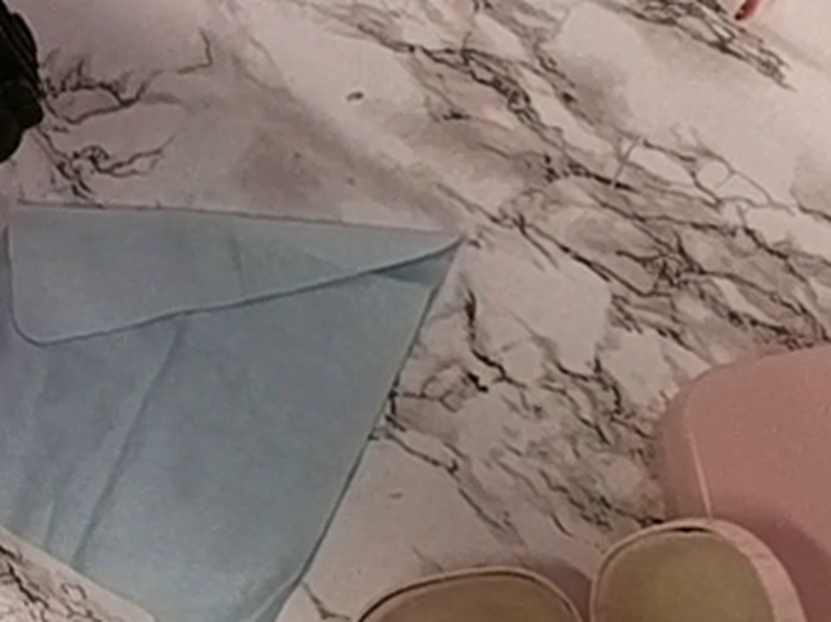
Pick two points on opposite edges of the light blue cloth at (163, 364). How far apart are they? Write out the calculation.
Physical size ≈ 11.1 cm
Edges: (71, 564), (233, 215)
Size in the image = √((233 − 71)² + (564 − 215)²) = 385 px
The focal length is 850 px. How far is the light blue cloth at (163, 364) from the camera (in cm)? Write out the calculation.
Distance from the camera = focal length × physical size / size in the image = 850 × 11.1 / 385 = 24.5 cm
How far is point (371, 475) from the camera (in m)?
0.222
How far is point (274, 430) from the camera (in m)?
0.227
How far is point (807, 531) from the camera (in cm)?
17.8
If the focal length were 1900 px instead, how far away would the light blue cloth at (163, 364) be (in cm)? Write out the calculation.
Distance from the camera = focal length × physical size / size in the image = 1900 × 11.1 / 385 = 54.8 cm
